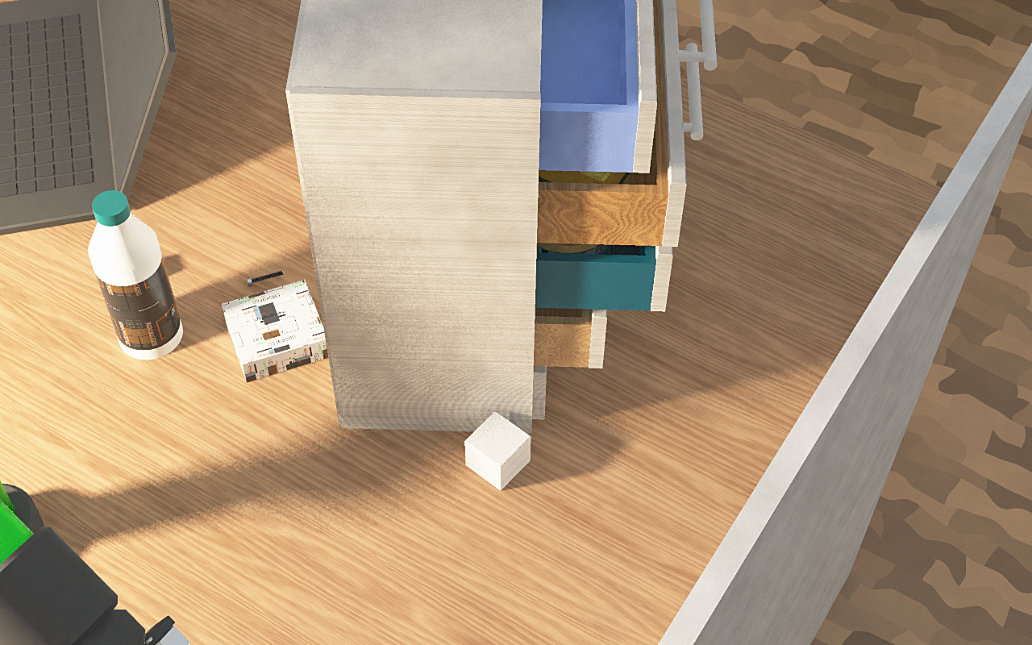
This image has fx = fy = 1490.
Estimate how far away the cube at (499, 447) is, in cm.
132.2
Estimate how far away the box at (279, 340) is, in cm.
147.2
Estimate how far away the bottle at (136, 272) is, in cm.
129.6
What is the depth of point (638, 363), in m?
1.404
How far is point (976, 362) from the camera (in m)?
2.411
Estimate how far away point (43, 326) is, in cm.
142.5
